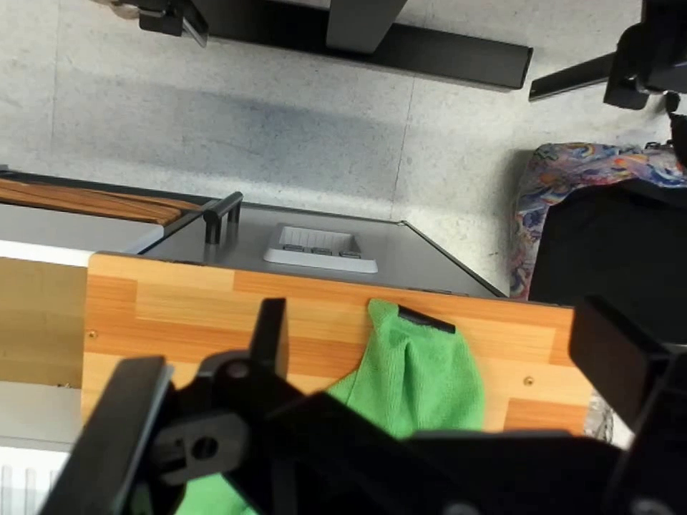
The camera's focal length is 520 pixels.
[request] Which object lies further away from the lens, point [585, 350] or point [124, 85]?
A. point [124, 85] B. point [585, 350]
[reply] A
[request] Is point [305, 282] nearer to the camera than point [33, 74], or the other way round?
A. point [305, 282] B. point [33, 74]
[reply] A
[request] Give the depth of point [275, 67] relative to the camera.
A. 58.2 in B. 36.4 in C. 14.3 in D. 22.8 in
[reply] B
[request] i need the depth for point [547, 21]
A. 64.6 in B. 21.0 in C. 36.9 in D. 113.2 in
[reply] C
